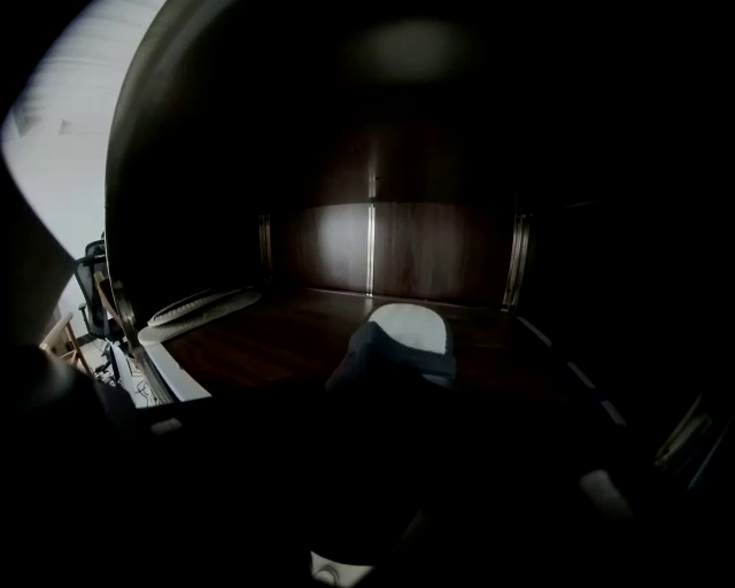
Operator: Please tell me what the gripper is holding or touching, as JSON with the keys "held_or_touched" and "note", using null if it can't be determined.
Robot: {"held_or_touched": null, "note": "too dark to tell"}
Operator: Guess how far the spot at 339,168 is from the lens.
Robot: 36.2 cm
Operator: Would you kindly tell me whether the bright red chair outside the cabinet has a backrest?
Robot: It does, but the chair is black.
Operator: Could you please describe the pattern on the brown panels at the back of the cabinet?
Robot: The panels have a streaky, wood-grain look.
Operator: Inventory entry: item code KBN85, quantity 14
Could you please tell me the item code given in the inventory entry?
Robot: The item code is KBN85.
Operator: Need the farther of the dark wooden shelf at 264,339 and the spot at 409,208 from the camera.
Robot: the spot at 409,208
